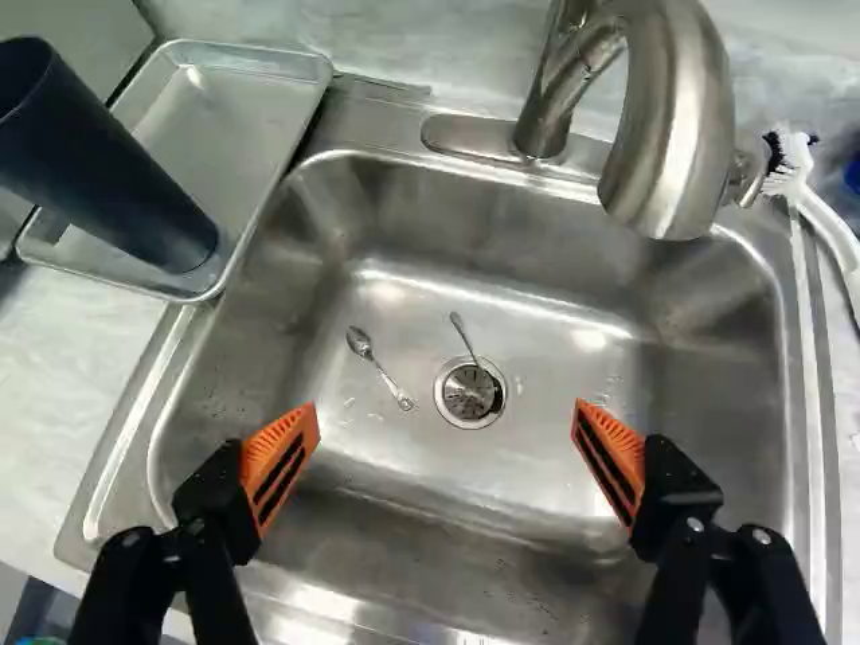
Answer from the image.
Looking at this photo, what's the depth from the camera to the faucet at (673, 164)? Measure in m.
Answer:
0.13
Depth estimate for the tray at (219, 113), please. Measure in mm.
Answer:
383
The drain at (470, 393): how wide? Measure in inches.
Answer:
4
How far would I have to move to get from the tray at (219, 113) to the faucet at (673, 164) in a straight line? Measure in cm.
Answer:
49
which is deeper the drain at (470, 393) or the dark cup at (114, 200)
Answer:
drain
